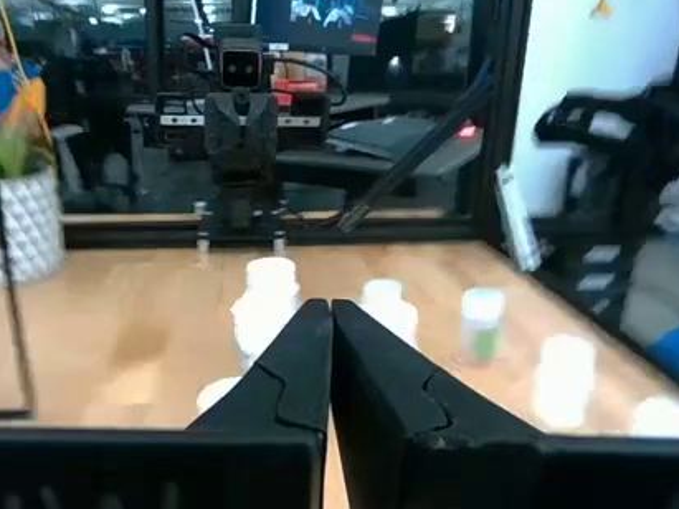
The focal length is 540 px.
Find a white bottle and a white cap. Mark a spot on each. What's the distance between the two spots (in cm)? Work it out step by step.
White bottle: pixel (266, 306), depth ≈ 38.5 cm
White cap: pixel (483, 301), depth ≈ 45.7 cm
Gap across the image ≈ 18.3 cm
Depth gap = 45.7 − 38.5 = 7.2 cm
Distance = √(gap across the image² + depth gap²) = √(18.3² + 7.2²) = 19.7 cm
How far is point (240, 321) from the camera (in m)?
0.39
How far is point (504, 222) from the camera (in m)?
0.77
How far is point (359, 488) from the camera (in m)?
0.08
